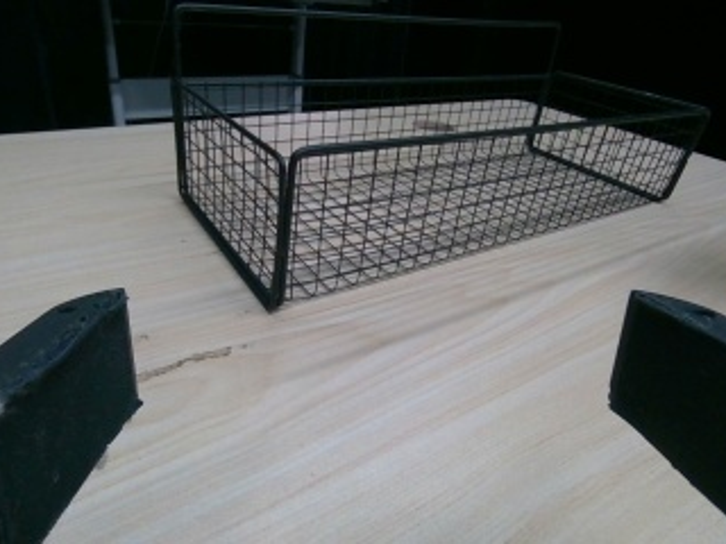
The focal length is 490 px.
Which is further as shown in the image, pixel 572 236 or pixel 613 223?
pixel 613 223

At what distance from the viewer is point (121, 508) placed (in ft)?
0.467

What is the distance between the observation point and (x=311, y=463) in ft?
0.545

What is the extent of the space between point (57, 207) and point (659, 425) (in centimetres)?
32.8

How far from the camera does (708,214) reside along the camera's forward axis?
41.9 cm

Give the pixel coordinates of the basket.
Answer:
(416, 171)

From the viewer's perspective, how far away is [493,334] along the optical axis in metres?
0.242

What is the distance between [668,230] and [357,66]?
122.7 centimetres

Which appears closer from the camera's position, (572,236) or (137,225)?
(137,225)

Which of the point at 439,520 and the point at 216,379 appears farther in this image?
the point at 216,379

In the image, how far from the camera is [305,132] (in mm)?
488

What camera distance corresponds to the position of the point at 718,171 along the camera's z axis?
1.739 ft

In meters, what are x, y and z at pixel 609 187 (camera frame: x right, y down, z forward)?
(0.215, -0.075, 0.445)

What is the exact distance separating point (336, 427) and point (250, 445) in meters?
0.032

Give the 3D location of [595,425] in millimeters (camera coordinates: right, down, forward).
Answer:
(91, 60, 200)

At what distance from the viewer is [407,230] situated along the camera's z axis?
1.067 feet

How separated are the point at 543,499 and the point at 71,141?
0.427 m

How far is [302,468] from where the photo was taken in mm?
164
